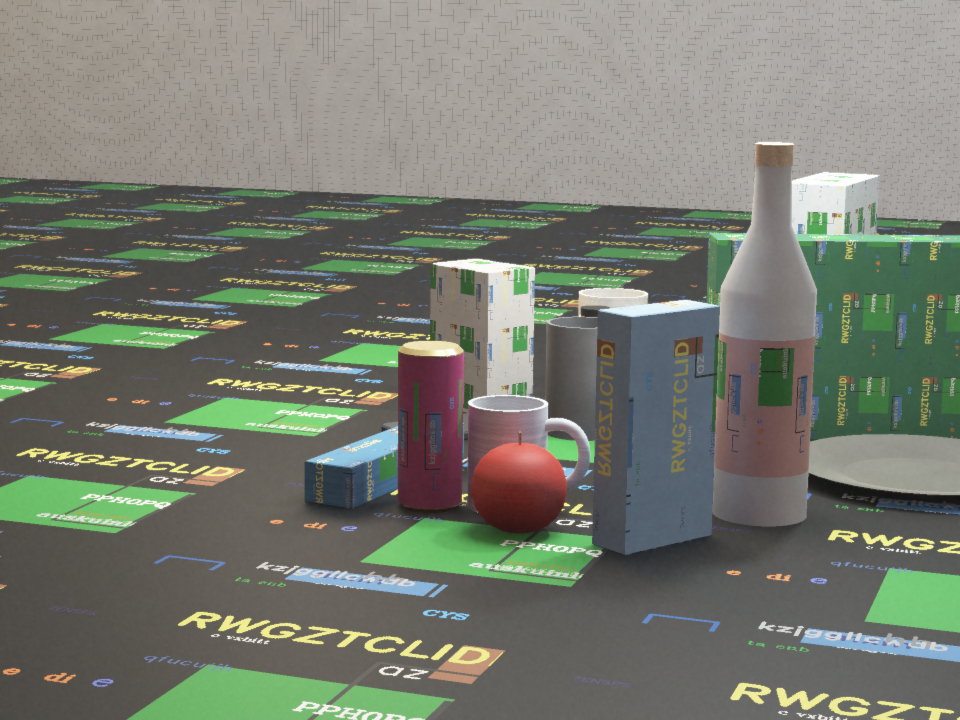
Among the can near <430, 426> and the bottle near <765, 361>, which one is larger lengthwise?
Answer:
The bigger one is the bottle.
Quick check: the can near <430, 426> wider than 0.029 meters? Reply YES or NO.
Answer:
YES
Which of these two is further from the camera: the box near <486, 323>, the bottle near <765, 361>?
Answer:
The farther one is the box.
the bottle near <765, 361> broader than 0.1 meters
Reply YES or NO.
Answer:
NO
